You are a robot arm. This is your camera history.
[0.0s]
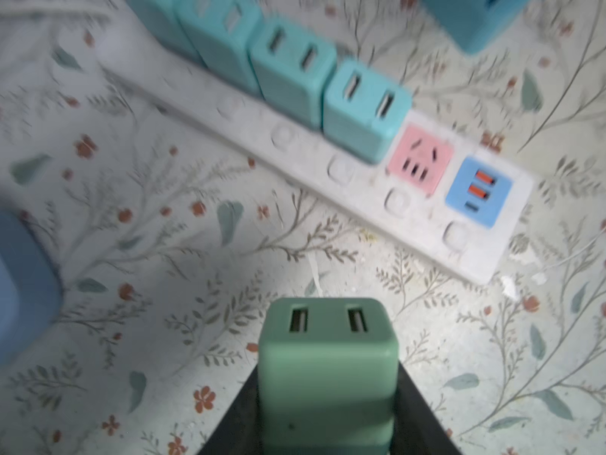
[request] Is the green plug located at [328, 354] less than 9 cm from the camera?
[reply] yes
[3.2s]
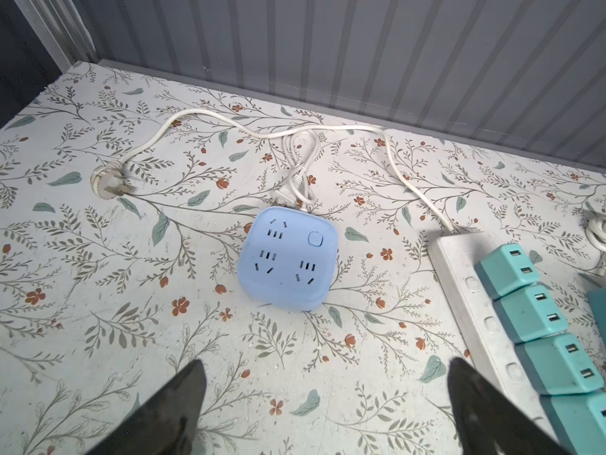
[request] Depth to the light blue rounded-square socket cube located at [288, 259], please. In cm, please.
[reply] 26.8 cm
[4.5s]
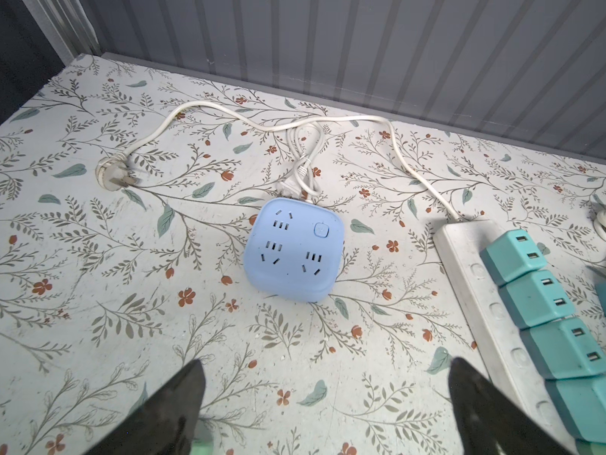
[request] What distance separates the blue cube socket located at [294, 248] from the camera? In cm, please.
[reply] 26.6 cm
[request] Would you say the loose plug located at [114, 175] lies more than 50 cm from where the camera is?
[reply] no
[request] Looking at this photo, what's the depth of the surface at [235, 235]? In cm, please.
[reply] 30.3 cm
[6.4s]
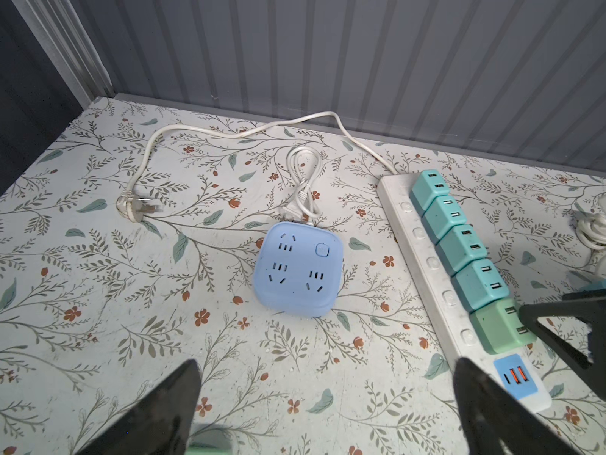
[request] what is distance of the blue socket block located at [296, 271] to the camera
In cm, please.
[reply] 29.1 cm
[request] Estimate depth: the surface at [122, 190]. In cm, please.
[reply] 37.7 cm
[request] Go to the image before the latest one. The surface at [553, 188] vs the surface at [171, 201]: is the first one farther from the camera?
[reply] yes
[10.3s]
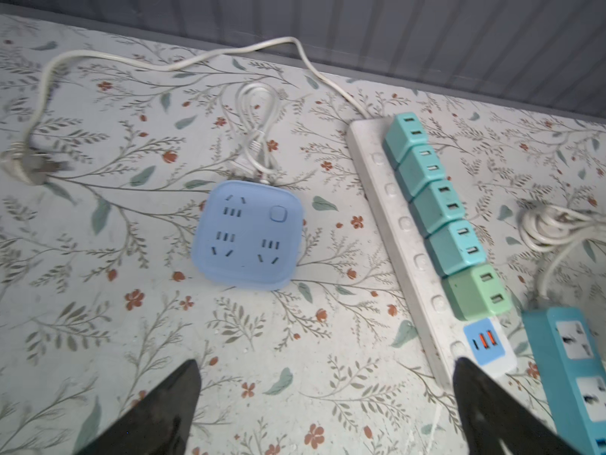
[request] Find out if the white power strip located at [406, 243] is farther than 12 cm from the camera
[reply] yes
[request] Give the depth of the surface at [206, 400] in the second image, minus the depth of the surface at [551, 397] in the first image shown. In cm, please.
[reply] 6.4 cm
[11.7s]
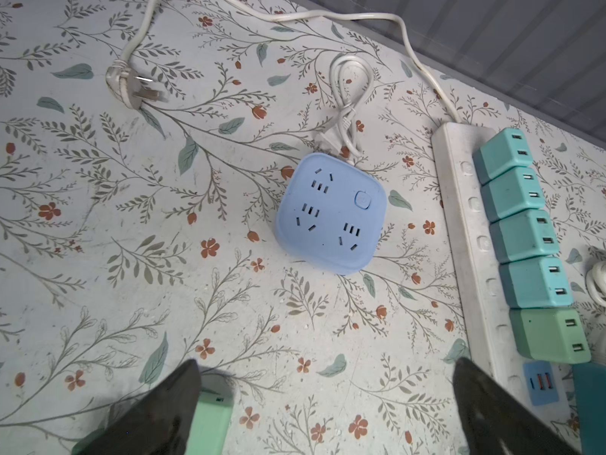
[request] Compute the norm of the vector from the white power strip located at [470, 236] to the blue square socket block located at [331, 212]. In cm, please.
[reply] 15.4 cm
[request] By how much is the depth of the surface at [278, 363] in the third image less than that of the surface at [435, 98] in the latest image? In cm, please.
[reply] 10.3 cm
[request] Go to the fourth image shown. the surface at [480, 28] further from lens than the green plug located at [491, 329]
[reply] yes
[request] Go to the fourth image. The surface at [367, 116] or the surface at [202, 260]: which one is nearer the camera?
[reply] the surface at [202, 260]
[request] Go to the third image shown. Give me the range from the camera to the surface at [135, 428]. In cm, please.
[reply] 7.0 cm
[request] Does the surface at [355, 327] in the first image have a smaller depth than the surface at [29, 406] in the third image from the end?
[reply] yes
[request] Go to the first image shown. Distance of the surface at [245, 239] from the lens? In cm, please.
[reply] 19.8 cm
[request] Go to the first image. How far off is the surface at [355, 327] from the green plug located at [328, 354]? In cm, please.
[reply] 1.4 cm
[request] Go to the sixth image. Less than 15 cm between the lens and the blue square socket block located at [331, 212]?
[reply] no
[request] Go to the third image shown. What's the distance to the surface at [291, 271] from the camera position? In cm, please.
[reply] 25.4 cm
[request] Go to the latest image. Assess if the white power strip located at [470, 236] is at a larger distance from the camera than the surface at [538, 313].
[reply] yes
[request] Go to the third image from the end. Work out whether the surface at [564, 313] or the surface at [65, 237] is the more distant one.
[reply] the surface at [65, 237]
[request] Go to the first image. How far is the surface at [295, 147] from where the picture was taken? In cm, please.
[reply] 16.9 cm
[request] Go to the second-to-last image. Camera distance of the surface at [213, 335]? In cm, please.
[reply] 24.5 cm
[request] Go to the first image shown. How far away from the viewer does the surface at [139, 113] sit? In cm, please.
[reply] 21.5 cm
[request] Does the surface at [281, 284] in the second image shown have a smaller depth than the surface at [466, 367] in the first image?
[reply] no
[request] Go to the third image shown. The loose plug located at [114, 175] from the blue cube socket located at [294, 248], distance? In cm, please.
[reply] 21.6 cm
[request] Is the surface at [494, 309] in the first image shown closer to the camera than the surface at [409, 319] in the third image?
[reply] yes
